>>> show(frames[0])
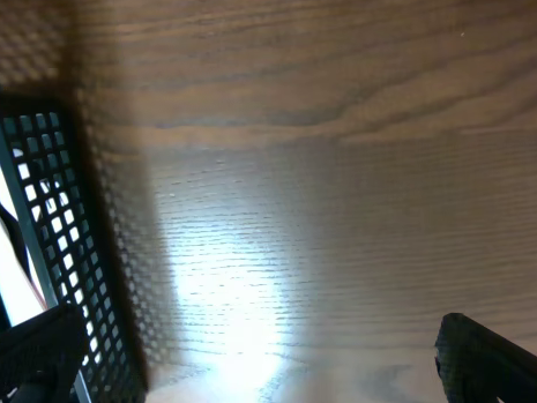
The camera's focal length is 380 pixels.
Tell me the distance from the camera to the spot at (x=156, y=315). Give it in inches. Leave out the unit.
11.9

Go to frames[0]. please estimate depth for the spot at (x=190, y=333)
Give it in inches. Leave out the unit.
12.0

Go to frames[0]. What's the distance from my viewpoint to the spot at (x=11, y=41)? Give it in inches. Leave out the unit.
9.7

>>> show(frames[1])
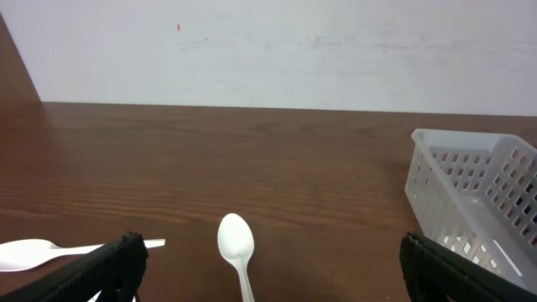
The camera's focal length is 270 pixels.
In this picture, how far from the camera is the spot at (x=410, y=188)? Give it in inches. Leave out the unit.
14.2

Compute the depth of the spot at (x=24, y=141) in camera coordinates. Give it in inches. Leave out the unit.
18.8

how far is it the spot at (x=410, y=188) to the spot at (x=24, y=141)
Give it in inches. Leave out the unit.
25.0

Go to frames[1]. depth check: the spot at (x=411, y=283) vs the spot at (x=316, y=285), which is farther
spot at (x=316, y=285)

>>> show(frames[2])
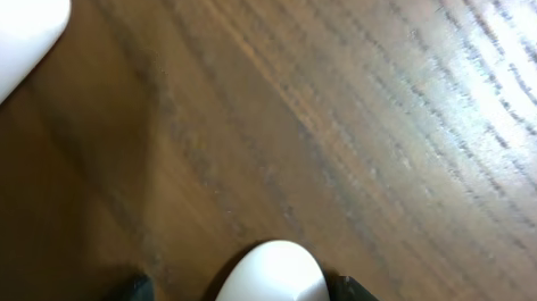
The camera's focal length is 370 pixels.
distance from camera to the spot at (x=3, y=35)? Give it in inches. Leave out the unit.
3.4

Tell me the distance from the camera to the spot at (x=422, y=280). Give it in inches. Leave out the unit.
3.8

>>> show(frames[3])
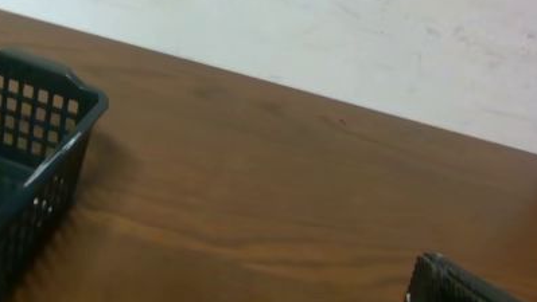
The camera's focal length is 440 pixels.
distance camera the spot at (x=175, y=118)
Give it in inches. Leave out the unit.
18.4

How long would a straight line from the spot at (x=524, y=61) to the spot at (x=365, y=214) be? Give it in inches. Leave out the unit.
13.9

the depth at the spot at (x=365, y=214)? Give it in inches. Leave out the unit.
17.4

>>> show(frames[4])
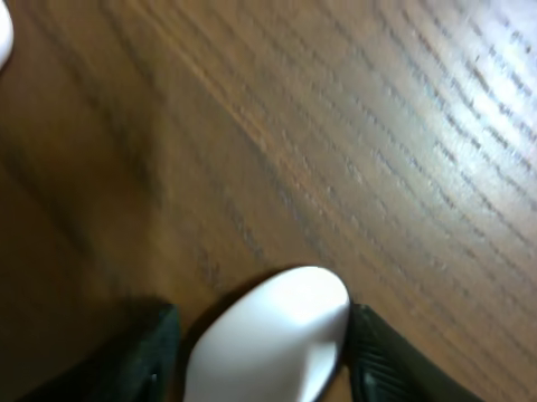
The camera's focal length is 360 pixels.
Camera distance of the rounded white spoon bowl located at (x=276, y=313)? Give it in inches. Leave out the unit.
3.6

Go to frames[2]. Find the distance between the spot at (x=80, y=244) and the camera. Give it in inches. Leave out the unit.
3.8

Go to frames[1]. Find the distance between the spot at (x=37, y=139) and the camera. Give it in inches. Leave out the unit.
19.1

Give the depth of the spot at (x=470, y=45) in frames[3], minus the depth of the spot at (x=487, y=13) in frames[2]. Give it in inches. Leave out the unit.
20.3

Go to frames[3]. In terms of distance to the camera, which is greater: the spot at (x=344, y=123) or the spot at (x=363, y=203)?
spot at (x=344, y=123)

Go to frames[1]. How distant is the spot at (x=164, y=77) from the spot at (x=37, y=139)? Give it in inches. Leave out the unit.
10.2

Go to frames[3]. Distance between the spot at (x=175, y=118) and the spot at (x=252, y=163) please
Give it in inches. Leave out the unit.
3.9

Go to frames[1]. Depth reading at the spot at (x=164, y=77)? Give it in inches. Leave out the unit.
23.3

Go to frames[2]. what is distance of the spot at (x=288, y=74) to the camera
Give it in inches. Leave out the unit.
3.6

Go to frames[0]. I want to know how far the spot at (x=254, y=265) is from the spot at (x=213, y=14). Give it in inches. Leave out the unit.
6.9

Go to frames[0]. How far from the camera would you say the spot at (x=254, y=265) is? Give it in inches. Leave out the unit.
11.1

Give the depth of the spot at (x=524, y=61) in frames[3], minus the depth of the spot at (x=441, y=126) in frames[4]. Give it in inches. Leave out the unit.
21.0

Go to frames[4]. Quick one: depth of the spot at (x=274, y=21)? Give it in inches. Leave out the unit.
3.4

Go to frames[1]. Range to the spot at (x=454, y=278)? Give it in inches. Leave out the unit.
2.7

